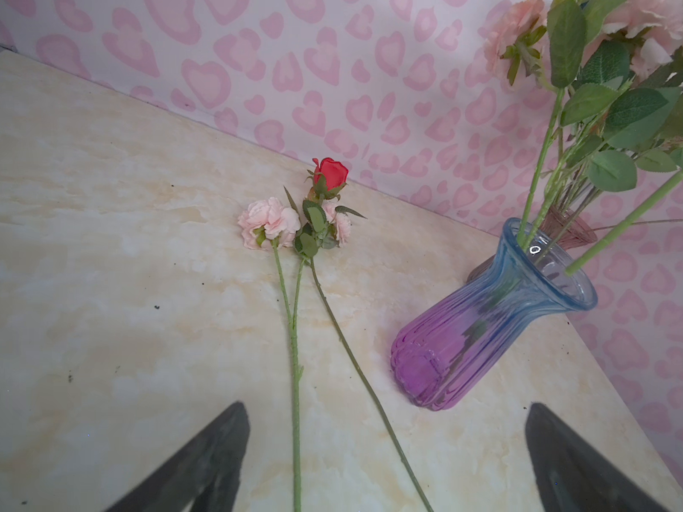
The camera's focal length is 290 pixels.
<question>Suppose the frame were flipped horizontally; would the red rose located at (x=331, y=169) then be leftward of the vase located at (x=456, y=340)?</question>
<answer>no</answer>
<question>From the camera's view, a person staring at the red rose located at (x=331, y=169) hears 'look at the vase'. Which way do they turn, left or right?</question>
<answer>right</answer>
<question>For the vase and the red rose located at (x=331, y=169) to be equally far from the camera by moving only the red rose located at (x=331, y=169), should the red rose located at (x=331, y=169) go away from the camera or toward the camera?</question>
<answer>toward the camera</answer>
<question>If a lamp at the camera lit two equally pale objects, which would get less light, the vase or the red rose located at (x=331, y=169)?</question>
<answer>the red rose</answer>
